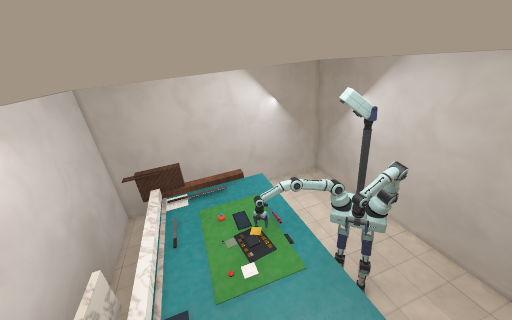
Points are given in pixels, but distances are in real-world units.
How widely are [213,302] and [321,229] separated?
5.919ft

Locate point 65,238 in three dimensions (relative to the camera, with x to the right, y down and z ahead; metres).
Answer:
(-1.581, 0.651, 1.803)

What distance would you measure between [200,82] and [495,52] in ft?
9.293

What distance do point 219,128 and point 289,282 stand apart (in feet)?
7.863

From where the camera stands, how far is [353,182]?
3294 millimetres

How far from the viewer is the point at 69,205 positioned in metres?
1.961

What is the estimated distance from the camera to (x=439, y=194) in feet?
6.998

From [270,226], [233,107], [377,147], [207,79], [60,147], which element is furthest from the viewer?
[233,107]

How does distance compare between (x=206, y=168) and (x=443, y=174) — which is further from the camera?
(x=206, y=168)

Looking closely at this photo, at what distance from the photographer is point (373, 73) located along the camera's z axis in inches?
99.45

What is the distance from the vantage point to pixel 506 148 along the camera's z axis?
1602mm

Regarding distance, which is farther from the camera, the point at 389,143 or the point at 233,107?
the point at 233,107

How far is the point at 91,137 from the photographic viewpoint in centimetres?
272.8

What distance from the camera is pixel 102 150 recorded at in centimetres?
284.6

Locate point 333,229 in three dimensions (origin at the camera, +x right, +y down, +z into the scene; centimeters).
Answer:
(96.6, 86.6, 270.9)

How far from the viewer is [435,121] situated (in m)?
2.016

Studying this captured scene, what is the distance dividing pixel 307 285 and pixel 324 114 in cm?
285.0

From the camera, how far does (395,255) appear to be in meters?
2.289

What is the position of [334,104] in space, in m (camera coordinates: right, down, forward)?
(1.191, -0.842, 3.296)

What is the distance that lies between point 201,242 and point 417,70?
2.497m

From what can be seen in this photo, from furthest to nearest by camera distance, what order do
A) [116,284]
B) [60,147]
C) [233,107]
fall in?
[233,107] → [116,284] → [60,147]

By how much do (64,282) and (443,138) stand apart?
11.151ft

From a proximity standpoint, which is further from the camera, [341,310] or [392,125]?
[392,125]
